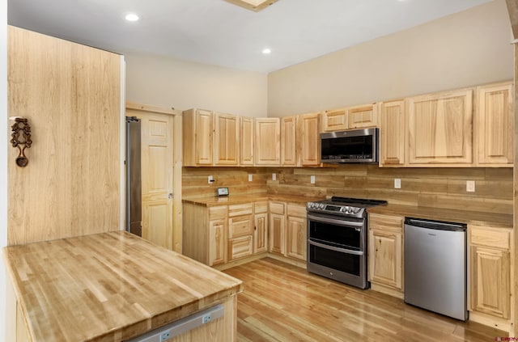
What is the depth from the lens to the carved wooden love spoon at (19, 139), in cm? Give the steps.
Edge pixels: (21, 117), (21, 167)
Actual size across the view ~ 32.5 cm
Apparent size = 167 - 117 = 50 px
Focal length ~ 290 px
Distance = focal length * actual size / apparent size = 290 * 32.5 / 50 = 188.5 cm
